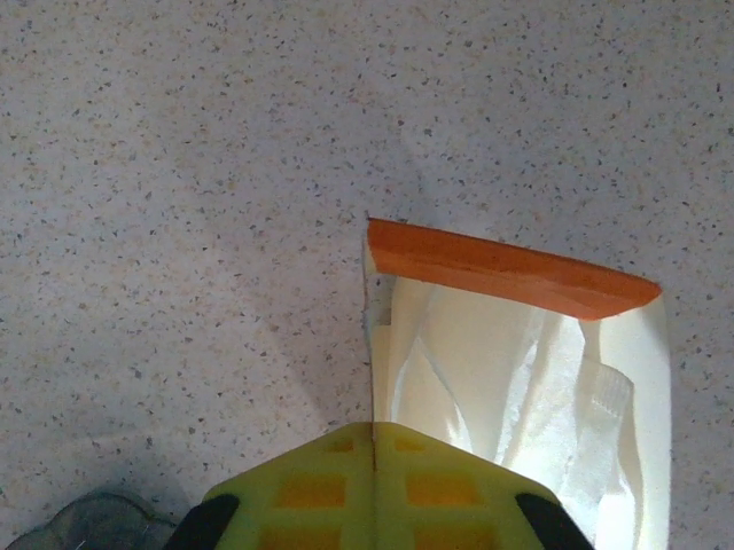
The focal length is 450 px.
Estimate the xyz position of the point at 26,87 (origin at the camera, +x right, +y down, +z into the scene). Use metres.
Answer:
(-0.170, -0.096, 0.221)

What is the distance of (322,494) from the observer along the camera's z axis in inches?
2.77

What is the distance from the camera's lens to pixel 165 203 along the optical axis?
0.715 feet

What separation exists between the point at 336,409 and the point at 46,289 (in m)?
0.150

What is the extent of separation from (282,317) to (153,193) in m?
0.089

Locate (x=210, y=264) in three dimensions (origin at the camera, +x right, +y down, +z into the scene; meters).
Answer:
(-0.076, -0.007, 0.216)

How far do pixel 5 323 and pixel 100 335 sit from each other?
46 mm

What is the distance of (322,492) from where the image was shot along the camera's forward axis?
0.232 feet

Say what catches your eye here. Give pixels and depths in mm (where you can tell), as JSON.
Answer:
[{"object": "orange strip", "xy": [505, 269]}, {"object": "coffee filter", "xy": [481, 355], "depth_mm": 207}]

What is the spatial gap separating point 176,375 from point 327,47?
0.178m

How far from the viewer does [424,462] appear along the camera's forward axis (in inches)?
2.85

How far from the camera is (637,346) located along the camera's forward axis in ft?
0.711

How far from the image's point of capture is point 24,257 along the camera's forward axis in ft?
0.702

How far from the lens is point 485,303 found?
210 millimetres

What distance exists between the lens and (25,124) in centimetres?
22.0
